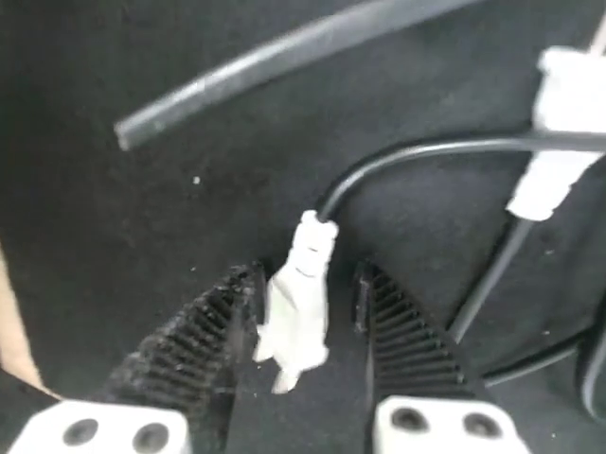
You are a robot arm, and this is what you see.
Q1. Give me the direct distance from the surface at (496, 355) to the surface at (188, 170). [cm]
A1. Approx. 11.0 cm

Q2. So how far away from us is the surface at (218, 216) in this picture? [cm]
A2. Approx. 11.5 cm

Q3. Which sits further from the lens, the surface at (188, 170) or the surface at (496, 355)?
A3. The surface at (496, 355)

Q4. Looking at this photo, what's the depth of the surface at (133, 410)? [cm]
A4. Approx. 7.7 cm

